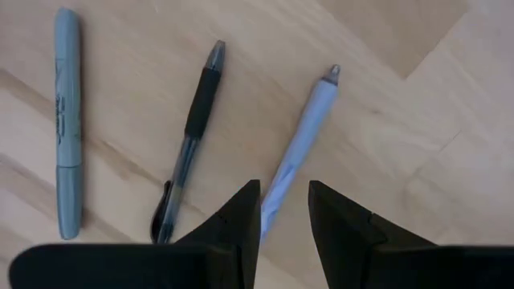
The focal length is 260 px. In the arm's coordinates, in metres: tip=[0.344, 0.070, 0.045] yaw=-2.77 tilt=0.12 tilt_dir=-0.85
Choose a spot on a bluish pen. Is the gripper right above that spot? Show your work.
Bluish pen: at (299, 144)
Spot straight below the gripper: (279, 155)
Gap right in the image ≈ 0.011 m
Gap up in the image ≈ 0.007 m
Image right, in the arm's axes = (cos(yaw), sin(yaw)) = (cos(-2.77), sin(-2.77)) = (-0.932, -0.363)
Image up, in the arm's axes = (-sin(yaw), cos(yaw)) = (0.363, -0.932)
Move = gap right * image right + gap up * image up = 0.011 * (-0.932, -0.363) + 0.007 * (0.363, -0.932) = (-0.008, -0.011) m
Goal = tip + move = (0.344, 0.070) + (-0.008, -0.011) = (0.336, 0.059) m
Distance to move = sqrt((-0.008)^2 + (-0.011)^2) = 0.014 m
Lined up (within 0.02 m)? 0.014 < 0.02, so yes
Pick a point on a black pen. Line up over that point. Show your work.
Black pen: at (189, 144)
Spot straight below the gripper: (279, 155)
Gap right in the image ≈ -0.054 m
Gap up in the image ≈ 0.007 m
Image right, in the arm's axes = (cos(yaw), sin(yaw)) = (cos(-2.77), sin(-2.77)) = (-0.932, -0.363)
Image up, in the arm's axes = (-sin(yaw), cos(yaw)) = (0.363, -0.932)
Move = gap right * image right + gap up * image up = -0.054 * (-0.932, -0.363) + 0.007 * (0.363, -0.932) = (0.053, 0.013) m
Goal = tip + move = (0.344, 0.070) + (0.053, 0.013) = (0.397, 0.083) m
Distance to move = sqrt(0.053^2 + 0.013^2) = 0.055 m
Lined up already (within 0.02 m)? 0.055 >= 0.02, so no
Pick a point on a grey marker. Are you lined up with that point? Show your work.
Grey marker: at (67, 120)
Spot straight below the gripper: (279, 155)
Gap right in the image ≈ -0.124 m
Gap up in the image ≈ 0.021 m
Image right, in the arm's axes = (cos(yaw), sin(yaw)) = (cos(-2.77), sin(-2.77)) = (-0.932, -0.363)
Image up, in the arm's axes = (-sin(yaw), cos(yaw)) = (0.363, -0.932)
Move = gap right * image right + gap up * image up = -0.124 * (-0.932, -0.363) + 0.021 * (0.363, -0.932) = (0.123, 0.025) m
Goal = tip + move = (0.344, 0.070) + (0.123, 0.025) = (0.467, 0.095) m
Distance to move = sqrt(0.123^2 + 0.025^2) = 0.126 m
Lined up (within 0.02 m)? 0.126 >= 0.02, so no
